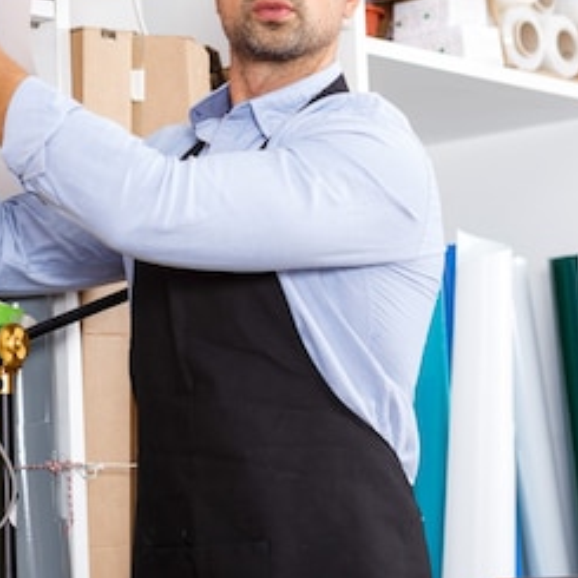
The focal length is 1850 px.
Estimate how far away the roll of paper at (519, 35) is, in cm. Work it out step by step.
Edges: (521, 6), (521, 70)
Actual size ≈ 9.8 cm
Apparent size = 70 - 6 = 64 px
Depth = focal length × actual size / apparent size = 1850 × 9.8 / 64 = 283.3 cm
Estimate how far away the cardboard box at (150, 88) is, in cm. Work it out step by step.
Edges: (71, 77), (213, 77)
Actual size ≈ 17.7 cm
Apparent size = 213 - 71 = 142 px
Depth = focal length × actual size / apparent size = 1850 × 17.7 / 142 = 230.6 cm
